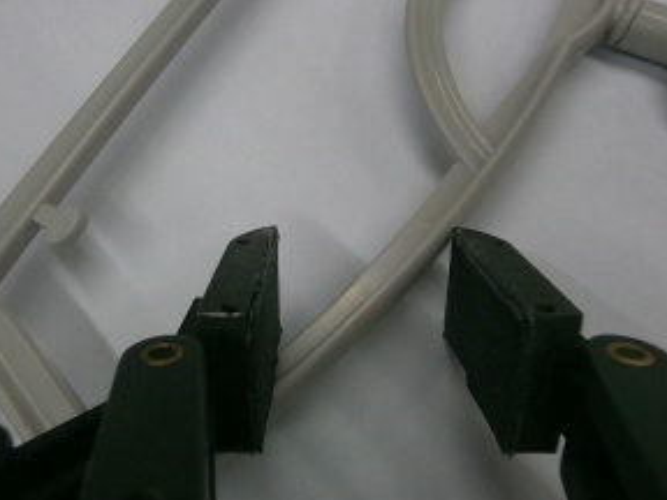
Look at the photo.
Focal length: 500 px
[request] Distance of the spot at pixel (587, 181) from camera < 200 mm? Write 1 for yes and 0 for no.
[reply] 1
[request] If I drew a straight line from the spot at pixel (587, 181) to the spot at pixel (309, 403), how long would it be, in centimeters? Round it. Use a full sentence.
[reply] Measured in 3D, the distance from the spot at pixel (587, 181) to the spot at pixel (309, 403) is 8 cm.
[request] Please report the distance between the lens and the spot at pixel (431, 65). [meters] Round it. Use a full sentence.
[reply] From the viewpoint of this photo, the spot at pixel (431, 65) is 0.13 m away.
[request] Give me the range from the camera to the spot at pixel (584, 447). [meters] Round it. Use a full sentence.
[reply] The camera sees the spot at pixel (584, 447) at a depth of 0.06 m.
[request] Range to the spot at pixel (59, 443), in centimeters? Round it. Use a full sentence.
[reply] The estimated depth of the spot at pixel (59, 443) from the camera is 6 cm.
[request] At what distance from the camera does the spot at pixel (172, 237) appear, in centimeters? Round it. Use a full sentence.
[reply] In camera coordinates, the spot at pixel (172, 237) has a depth of 12 cm.
